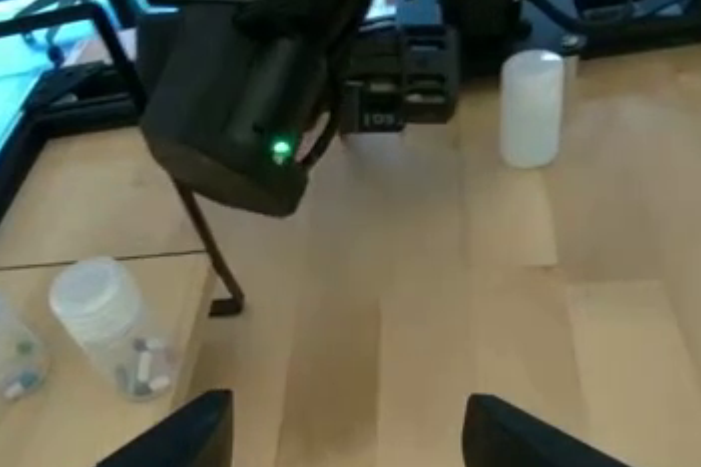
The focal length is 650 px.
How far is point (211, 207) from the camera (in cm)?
43.9
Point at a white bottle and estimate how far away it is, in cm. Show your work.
Position in the image: (533, 73)
Opposite edges: (529, 167), (533, 51)
Size in the image = √((533 − 529)² + (167 − 51)²) = 116 px
Actual size ≈ 6.5 cm
Depth = focal length × actual size / size in the image = 650 × 6.5 / 116 = 36.4 cm
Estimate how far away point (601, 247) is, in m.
0.339
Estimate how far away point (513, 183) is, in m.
0.384
